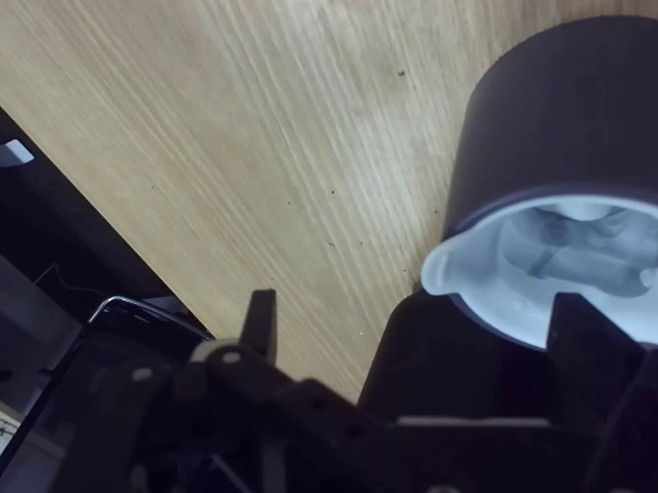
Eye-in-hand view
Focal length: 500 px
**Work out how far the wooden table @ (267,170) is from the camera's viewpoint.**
0.284 m

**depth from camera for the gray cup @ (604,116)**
0.141 m

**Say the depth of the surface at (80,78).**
0.281 m

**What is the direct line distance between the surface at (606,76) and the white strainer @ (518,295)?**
0.075 m

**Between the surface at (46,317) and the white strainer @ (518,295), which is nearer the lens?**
The white strainer @ (518,295)

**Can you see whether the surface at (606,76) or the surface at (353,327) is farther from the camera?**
The surface at (353,327)

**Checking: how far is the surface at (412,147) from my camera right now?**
0.236 m

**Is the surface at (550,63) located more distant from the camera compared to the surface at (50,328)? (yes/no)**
No

